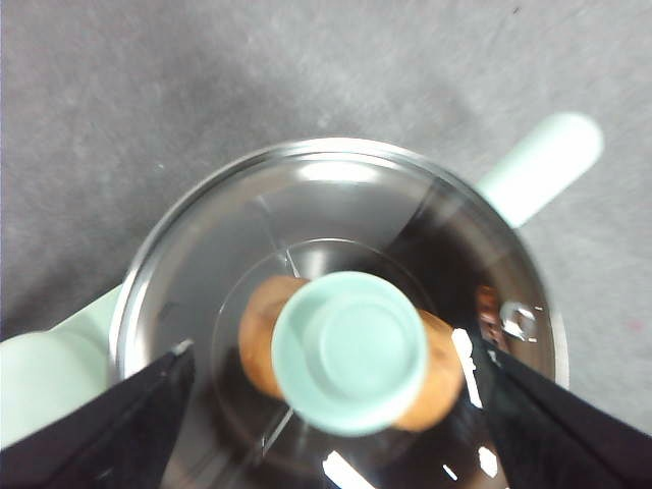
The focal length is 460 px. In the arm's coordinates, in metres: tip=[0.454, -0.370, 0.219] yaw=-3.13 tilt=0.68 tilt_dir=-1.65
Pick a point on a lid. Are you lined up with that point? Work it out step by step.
Lid: at (307, 209)
Spot straight below the gripper: (335, 358)
Gap right in the picture ≈ -0.007 m
Gap up in the picture ≈ 0.067 m
Picture right, in the arm's axes = (cos(yaw), sin(yaw)) = (cos(-3.13), sin(-3.13)) = (-1.000, -0.012)
Picture up, in the arm's axes = (-sin(yaw), cos(yaw)) = (0.012, -1.000)
Move = gap right · picture right + gap up · picture up = -0.007 · (-1.000, -0.012) + 0.067 · (0.012, -1.000) = (0.008, -0.067) m
Goal = tip + move = (0.454, -0.370) + (0.008, -0.067) = (0.462, -0.437) m
Length of the move = √(0.008² + (-0.067)²) = 0.067 m
Lined up (within 0.02 m)? 0.067 ≥ 0.02, so no
